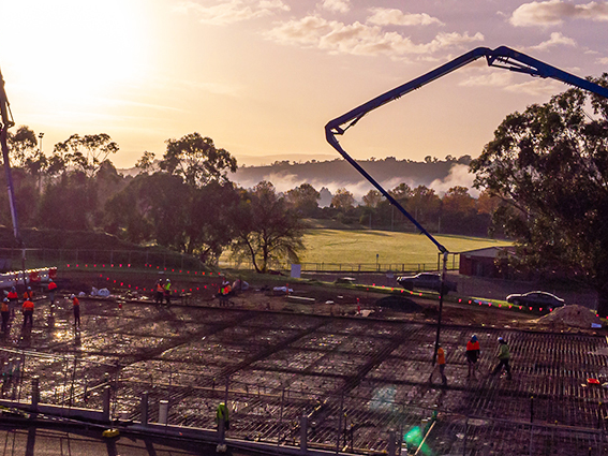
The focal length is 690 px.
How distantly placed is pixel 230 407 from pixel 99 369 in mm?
6971

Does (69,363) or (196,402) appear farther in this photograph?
(69,363)

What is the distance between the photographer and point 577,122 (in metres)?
51.5

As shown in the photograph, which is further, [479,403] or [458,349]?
[458,349]

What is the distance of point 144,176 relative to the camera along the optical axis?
7713cm

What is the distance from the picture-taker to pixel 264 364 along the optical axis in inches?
1146

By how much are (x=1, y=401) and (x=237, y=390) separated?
8.08 meters

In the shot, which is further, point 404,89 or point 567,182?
point 567,182

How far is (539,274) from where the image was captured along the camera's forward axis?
237 ft

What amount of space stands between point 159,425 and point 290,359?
37.8 ft

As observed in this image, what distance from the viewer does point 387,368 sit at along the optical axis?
29528 millimetres

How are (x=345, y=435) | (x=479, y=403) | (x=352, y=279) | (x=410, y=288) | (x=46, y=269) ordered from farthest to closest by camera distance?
(x=352, y=279) > (x=410, y=288) > (x=46, y=269) > (x=479, y=403) > (x=345, y=435)

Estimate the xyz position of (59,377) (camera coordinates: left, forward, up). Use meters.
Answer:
(9.11, 24.97, -5.54)

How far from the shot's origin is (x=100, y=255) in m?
66.3

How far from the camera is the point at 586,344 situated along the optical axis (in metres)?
37.1

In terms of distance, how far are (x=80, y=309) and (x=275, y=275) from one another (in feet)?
101

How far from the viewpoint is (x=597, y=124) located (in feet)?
166

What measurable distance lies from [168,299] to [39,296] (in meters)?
9.25

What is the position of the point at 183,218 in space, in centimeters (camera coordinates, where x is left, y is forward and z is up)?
(1309, 7395, 101)

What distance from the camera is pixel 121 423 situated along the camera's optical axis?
64.3 ft

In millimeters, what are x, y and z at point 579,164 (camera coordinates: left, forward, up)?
(-19632, 51930, 4516)

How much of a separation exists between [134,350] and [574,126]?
36597mm

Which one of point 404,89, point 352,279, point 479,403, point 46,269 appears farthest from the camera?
point 352,279
